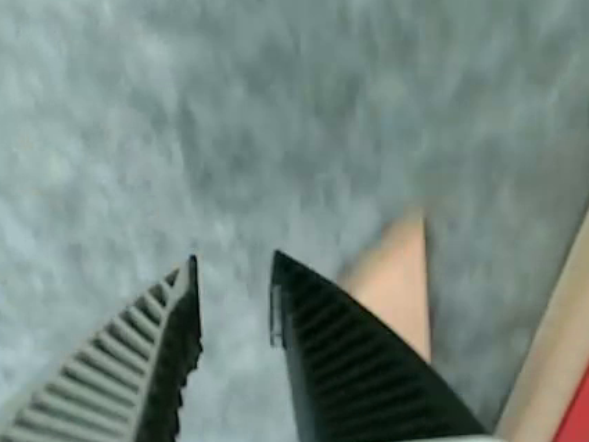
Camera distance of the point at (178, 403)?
104 mm.
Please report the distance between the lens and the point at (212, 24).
126 mm.
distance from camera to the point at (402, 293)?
142 mm.
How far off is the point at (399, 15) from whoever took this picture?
127 mm.
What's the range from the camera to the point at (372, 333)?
103 mm.
